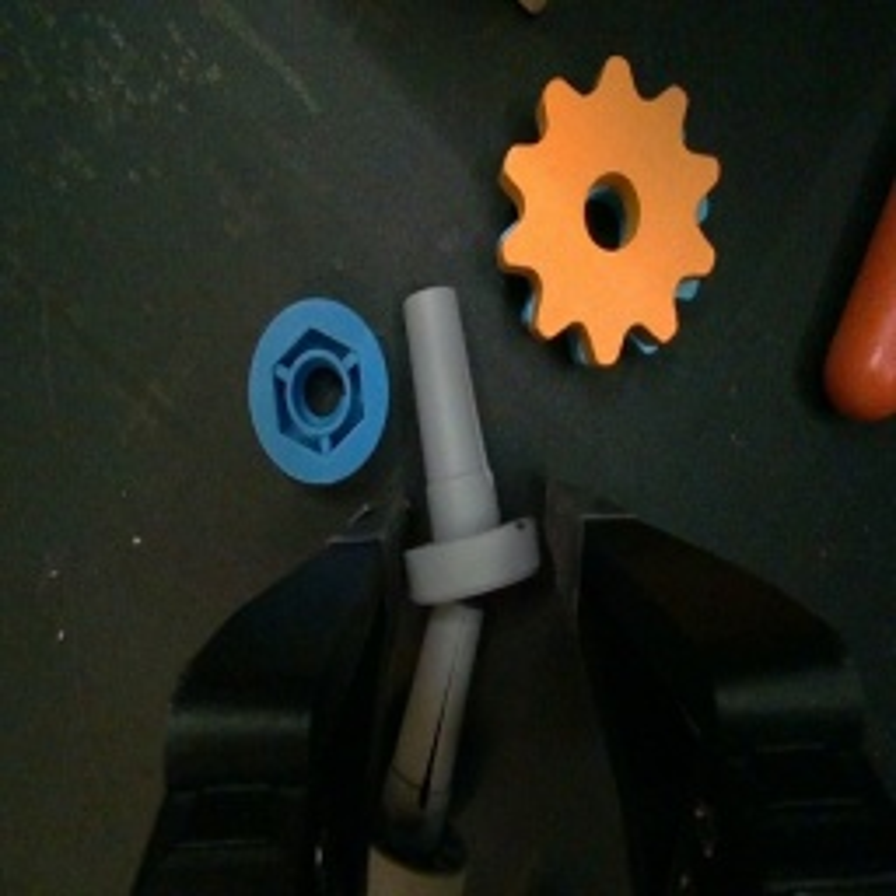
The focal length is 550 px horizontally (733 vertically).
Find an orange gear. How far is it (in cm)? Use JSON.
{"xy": [617, 148], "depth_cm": 12.6}
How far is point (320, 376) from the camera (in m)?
0.133
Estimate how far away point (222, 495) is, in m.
0.138
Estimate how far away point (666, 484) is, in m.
0.145
